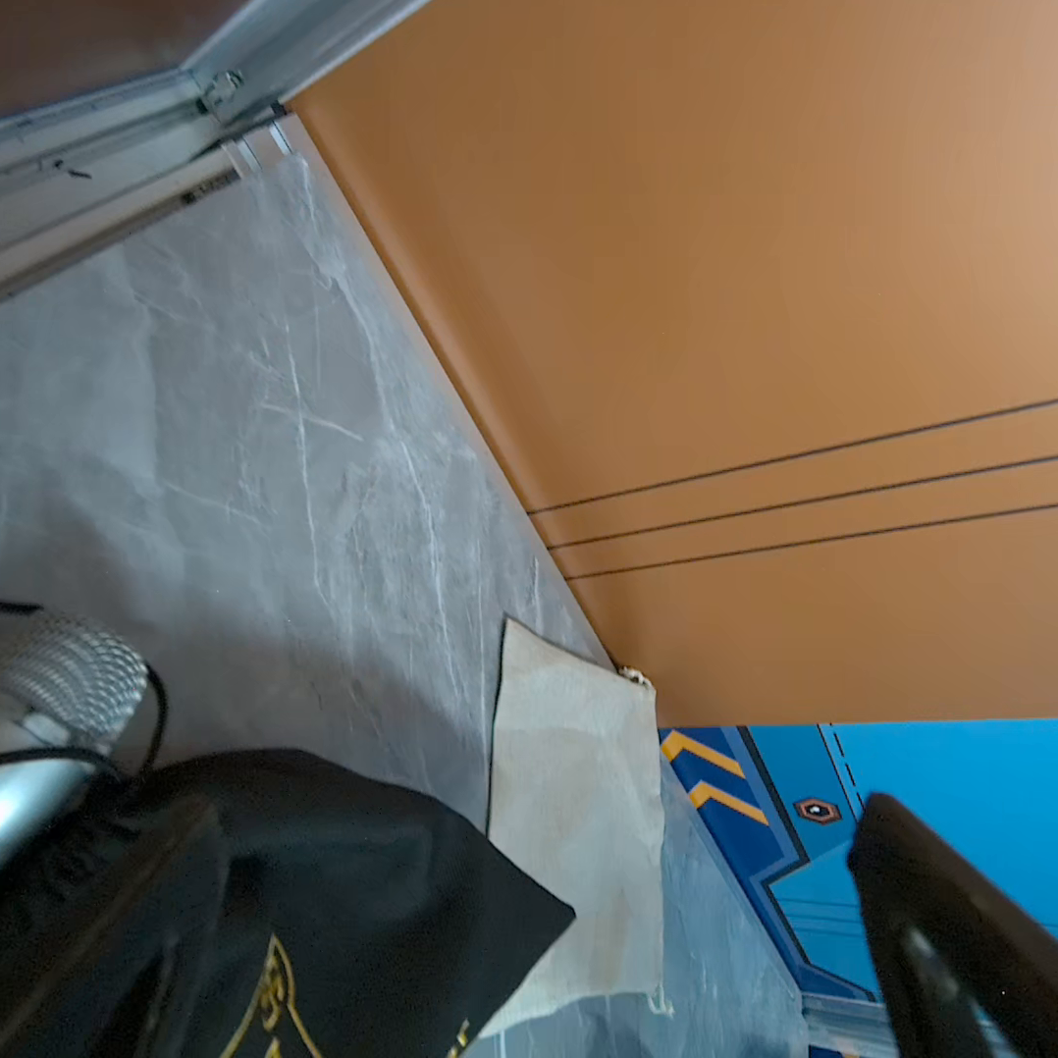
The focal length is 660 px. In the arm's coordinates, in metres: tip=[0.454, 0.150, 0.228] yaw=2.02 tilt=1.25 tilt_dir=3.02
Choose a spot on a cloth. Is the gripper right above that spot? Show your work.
Cloth: at (578, 741)
Going straight down, the gripper lands at: (1, 820)
Offset right in the image ≈ 0.379 m
Offset up in the image ≈ 0.042 m
Image right, in the arm's axes = (cos(yaw), sin(yaw)) = (cos(2.02), sin(2.02)) = (-0.434, 0.901)
Image up, in the arm's axes = (-sin(yaw), cos(yaw)) = (-0.901, -0.434)
Move = offset right · image right + offset up · image up = 0.379 · (-0.434, 0.901) + 0.042 · (-0.901, -0.434) = (-0.202, 0.323) m
New position = tip + move = (0.454, 0.150) + (-0.202, 0.323) = (0.252, 0.473) m
Distance to move = √((-0.202)² + 0.323²) = 0.381 m
Lined up (within 0.02 m)? 0.381 ≥ 0.02, so no
